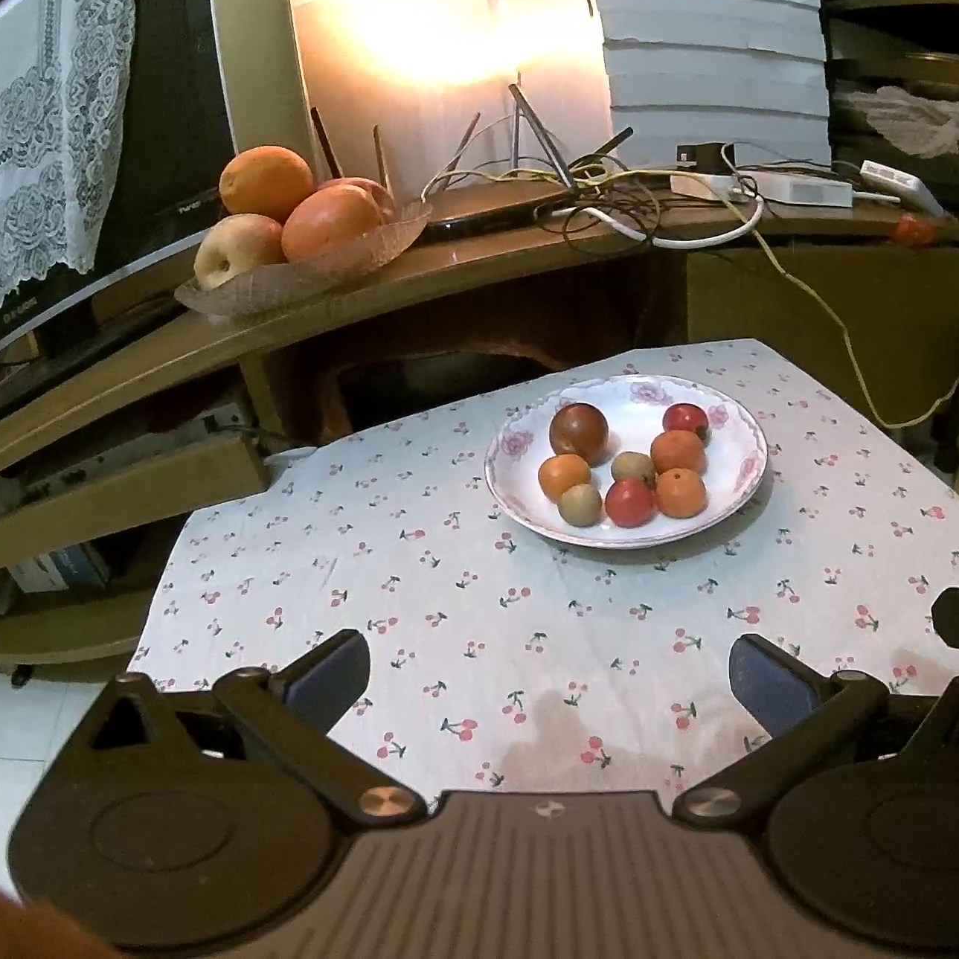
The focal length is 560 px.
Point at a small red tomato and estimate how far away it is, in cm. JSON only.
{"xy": [628, 504], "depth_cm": 31.2}
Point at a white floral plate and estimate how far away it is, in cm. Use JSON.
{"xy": [632, 402], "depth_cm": 40.4}
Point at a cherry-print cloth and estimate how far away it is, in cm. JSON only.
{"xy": [533, 665], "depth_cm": 26.8}
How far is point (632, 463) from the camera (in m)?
0.334
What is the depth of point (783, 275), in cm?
45.5
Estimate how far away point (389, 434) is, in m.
0.456
